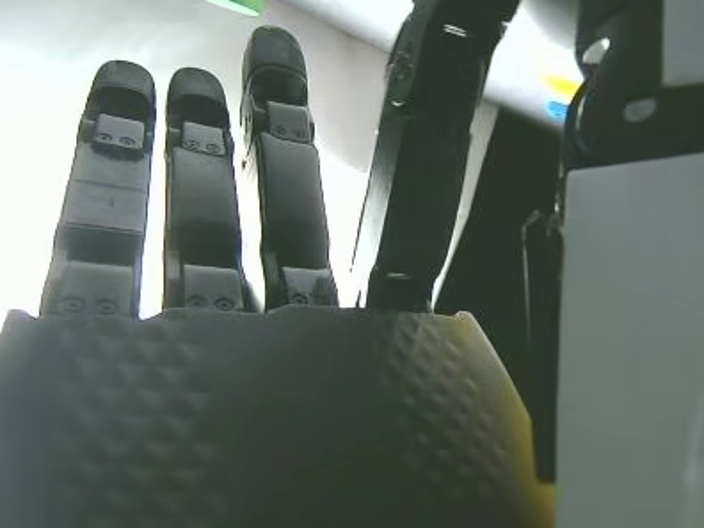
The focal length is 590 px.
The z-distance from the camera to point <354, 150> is five hundred ninety-two millimetres.
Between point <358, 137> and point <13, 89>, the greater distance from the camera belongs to point <358, 137>.
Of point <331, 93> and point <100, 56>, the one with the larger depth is point <331, 93>.
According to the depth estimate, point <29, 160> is four hundred two millimetres from the camera.
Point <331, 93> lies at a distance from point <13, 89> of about two hundred fifty-eight millimetres.
